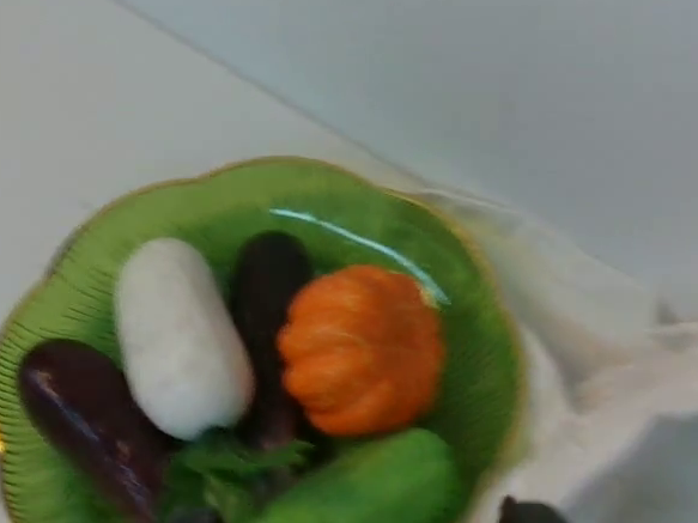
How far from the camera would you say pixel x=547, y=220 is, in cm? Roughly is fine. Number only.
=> 54
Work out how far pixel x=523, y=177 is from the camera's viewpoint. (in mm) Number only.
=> 525
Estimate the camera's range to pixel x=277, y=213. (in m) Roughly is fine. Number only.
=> 0.53
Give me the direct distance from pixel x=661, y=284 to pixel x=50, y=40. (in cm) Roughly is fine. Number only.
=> 36
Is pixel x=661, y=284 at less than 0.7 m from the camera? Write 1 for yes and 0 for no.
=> 1
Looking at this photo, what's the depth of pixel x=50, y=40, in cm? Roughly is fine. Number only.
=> 62
